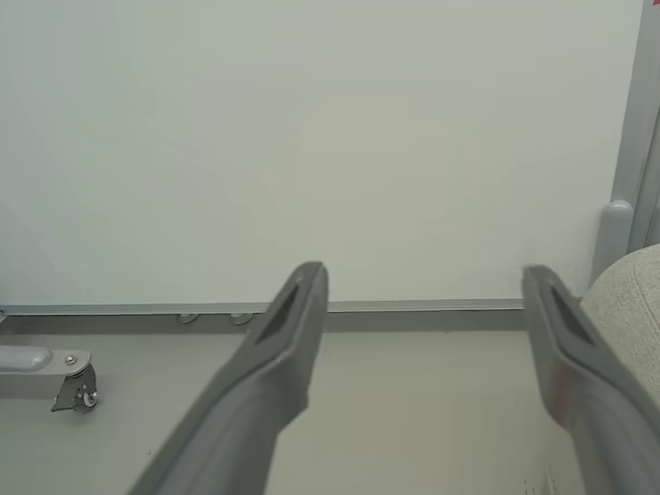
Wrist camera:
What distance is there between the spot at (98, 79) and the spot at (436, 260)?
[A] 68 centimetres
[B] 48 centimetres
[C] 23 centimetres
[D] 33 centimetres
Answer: B
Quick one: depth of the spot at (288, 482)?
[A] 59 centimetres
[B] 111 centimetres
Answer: A
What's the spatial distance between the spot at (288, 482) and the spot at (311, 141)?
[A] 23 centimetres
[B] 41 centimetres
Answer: B
